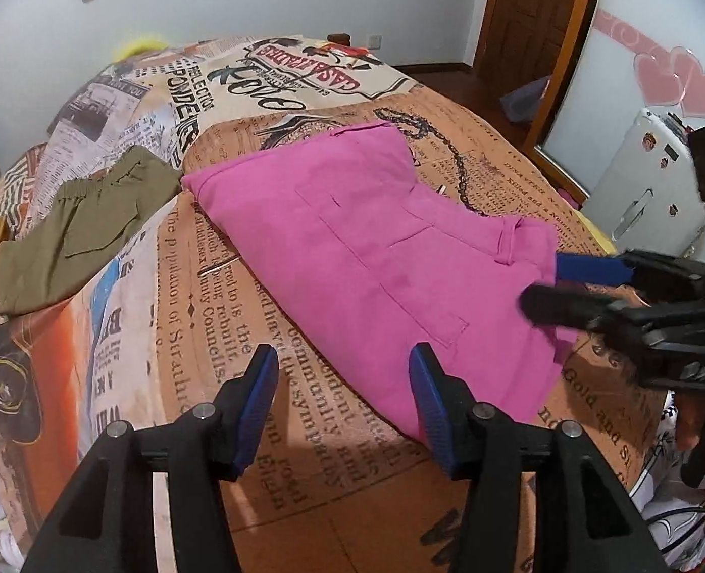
Prompt: Point to a bed.
Response: column 309, row 444

Prompt: Estimate the distance between the camera and point column 433, row 264. A rough figure will do.
Response: Along the camera's viewing axis, point column 433, row 264 is 15cm out.

Prompt: I'd like the distance from the camera to point column 527, row 47. A rough figure will do.
Response: Point column 527, row 47 has a depth from the camera of 128cm.

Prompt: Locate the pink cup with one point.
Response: No pink cup in view, so I can't say.

